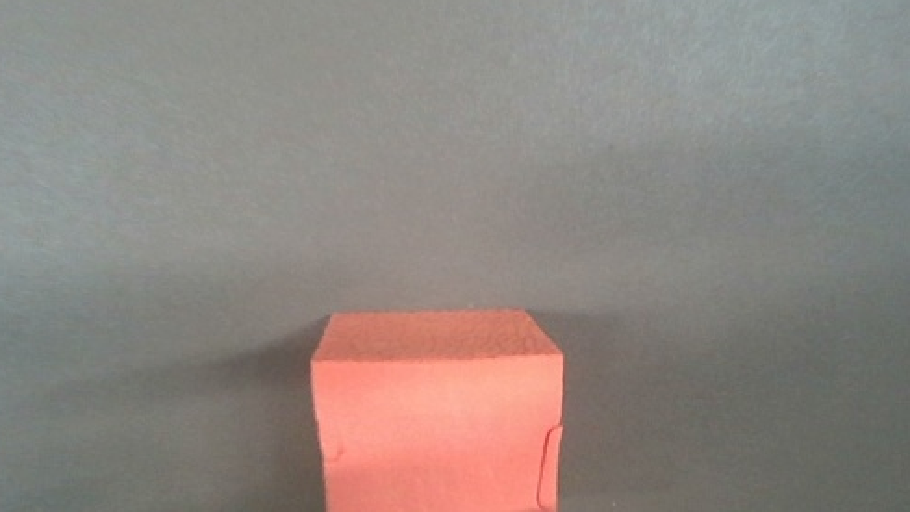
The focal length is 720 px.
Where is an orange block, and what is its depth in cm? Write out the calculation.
Position in the image: (436, 403)
Edge pixels: (324, 458), (556, 453)
Size in the image = √((556 − 324)² + (458 − 453)²) = 232 px
Actual size ≈ 5.4 cm
Distance from the camera = focal length × actual size / size in the image = 720 × 5.4 / 232 = 16.8 cm
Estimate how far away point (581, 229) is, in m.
0.218
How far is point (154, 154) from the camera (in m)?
0.207
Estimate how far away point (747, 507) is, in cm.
23.9
